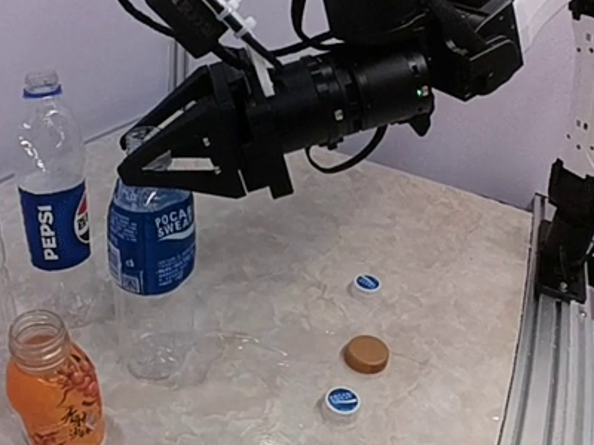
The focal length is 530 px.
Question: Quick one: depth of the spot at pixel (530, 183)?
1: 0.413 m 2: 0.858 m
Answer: 2: 0.858 m

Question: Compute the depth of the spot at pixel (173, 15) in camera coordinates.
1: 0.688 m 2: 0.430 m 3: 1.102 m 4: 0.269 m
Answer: 4: 0.269 m

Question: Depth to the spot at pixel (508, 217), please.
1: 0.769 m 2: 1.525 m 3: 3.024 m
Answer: 1: 0.769 m

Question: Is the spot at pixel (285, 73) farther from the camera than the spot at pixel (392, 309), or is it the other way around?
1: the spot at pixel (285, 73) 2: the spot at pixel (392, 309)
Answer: 2: the spot at pixel (392, 309)

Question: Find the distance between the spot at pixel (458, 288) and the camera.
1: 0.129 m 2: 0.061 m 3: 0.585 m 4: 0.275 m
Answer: 3: 0.585 m

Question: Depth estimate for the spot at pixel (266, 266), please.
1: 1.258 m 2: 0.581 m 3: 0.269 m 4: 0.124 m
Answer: 2: 0.581 m

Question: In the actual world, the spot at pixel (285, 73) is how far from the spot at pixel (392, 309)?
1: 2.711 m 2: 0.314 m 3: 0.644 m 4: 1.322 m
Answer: 2: 0.314 m

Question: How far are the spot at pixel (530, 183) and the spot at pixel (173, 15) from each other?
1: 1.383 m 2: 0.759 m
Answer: 2: 0.759 m

